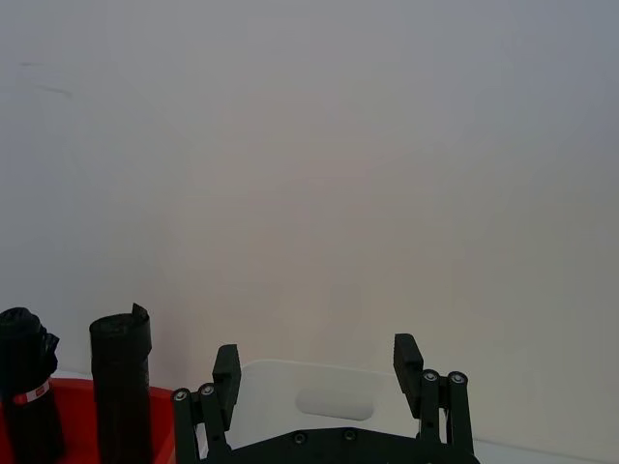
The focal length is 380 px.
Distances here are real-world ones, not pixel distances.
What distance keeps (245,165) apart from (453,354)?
302 millimetres

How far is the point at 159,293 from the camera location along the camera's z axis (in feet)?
1.461

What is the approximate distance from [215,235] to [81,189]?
0.159m

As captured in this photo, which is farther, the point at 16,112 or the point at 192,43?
the point at 16,112

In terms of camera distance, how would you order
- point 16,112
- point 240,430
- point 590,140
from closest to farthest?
point 590,140
point 240,430
point 16,112

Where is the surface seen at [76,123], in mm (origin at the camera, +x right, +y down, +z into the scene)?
(-244, -115, 398)

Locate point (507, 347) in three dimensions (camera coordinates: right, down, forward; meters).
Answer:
(0.213, 0.123, 0.403)

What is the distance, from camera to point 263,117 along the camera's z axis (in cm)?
37.0

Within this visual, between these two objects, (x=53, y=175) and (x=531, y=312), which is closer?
(x=531, y=312)

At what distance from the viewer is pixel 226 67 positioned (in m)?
0.361

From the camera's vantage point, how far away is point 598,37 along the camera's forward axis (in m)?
0.306

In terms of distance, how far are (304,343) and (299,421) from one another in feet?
0.272

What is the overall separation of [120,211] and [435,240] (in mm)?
339

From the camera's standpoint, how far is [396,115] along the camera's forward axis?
1.152ft

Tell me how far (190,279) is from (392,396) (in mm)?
250

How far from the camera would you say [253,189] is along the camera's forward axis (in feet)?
1.290

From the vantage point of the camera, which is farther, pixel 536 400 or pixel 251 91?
pixel 536 400

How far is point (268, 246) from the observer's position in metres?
0.409

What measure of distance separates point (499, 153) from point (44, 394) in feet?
1.546

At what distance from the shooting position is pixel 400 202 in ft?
1.229

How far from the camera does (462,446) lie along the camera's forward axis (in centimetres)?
12.0

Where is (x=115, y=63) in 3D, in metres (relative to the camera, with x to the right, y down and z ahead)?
(-0.191, -0.168, 0.375)

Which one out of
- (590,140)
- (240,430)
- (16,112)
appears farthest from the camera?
(16,112)
